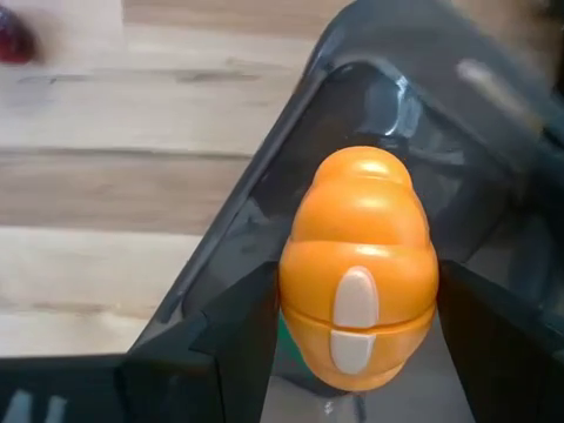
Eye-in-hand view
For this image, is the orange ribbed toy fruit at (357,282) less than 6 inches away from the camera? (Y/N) Y
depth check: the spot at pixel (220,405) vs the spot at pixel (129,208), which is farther It's the spot at pixel (129,208).
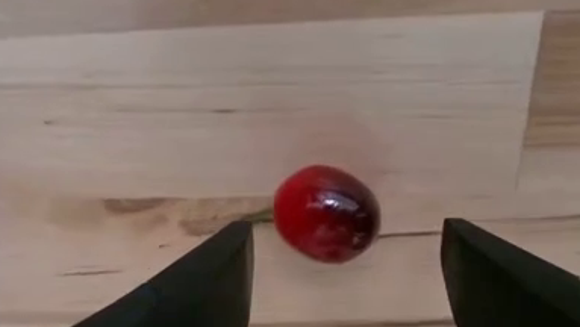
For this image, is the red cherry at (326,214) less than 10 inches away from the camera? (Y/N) Y
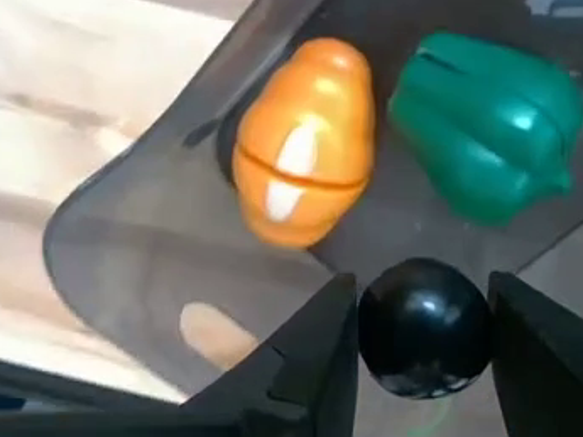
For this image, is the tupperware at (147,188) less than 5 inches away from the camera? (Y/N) N
